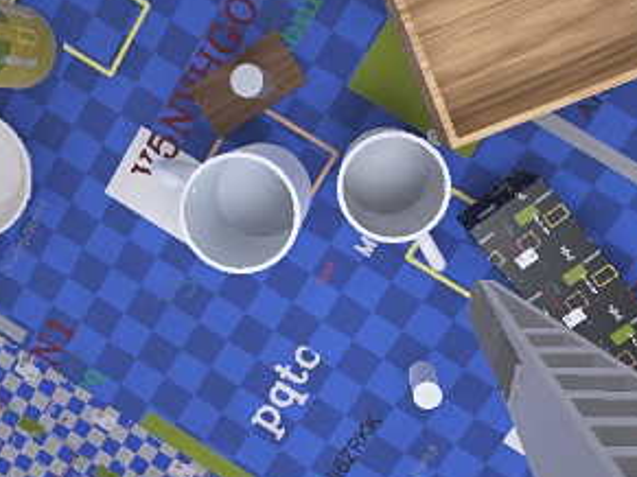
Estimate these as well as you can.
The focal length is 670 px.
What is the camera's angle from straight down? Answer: ~11°
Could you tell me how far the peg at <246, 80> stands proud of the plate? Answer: ~68mm
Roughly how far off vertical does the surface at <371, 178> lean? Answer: ~90°
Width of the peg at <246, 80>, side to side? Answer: ~22mm
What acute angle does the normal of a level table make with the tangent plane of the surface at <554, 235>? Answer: ~90°
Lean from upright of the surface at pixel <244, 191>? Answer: ~90°
